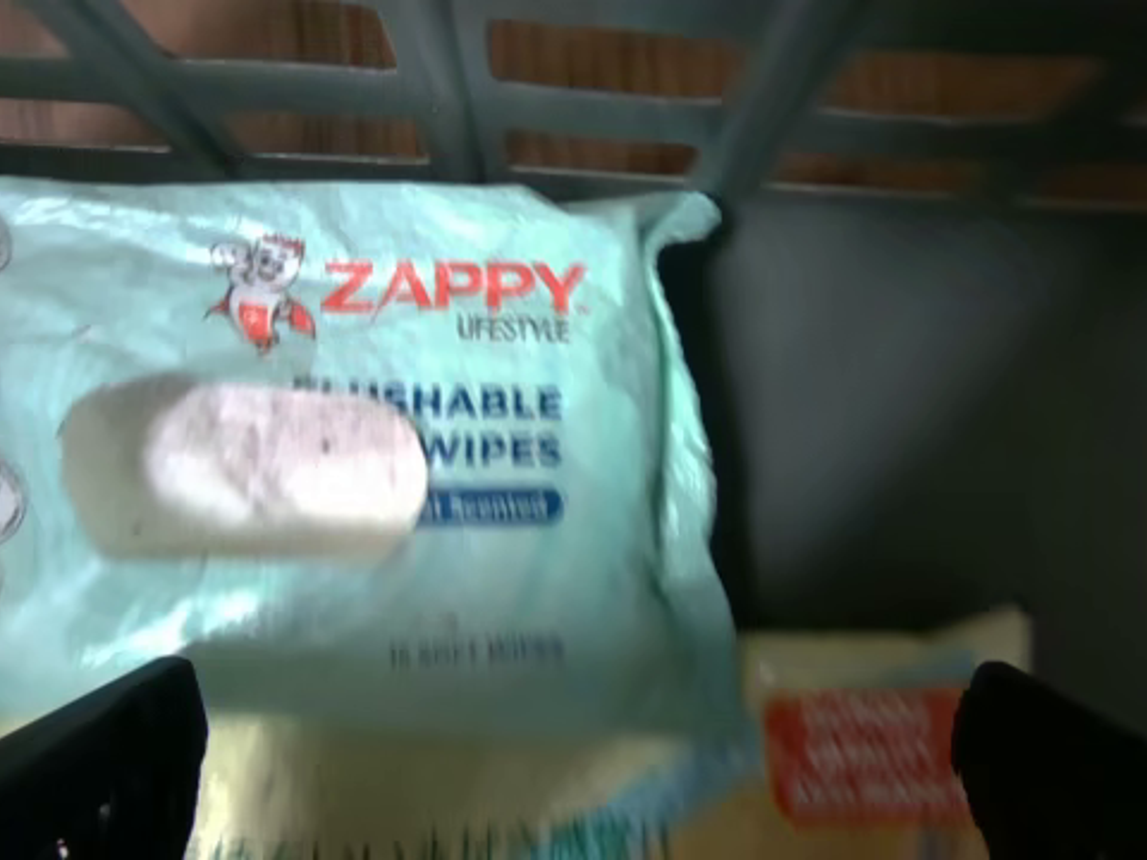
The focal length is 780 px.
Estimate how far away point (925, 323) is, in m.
0.121
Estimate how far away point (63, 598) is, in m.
0.096
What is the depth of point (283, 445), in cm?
9.6
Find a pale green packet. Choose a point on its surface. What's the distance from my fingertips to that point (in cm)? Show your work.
Where the fingertips would meet: at (565, 706), depth ≈ 9.5 cm
Pale green packet: at (459, 299), depth ≈ 9.8 cm
Ahead = object depth - fingertip depth = 9.8 - 9.5 = 0.3 cm
Right of the fingertips ≈ -1.3 cm
Down from the fingertips ≈ -5.0 cm
Distance = sqrt(ahead^2 + right^2 + down^2) = sqrt(0.3^2 + (-1.3)^2 + (-5.0)^2) = 5.2 cm
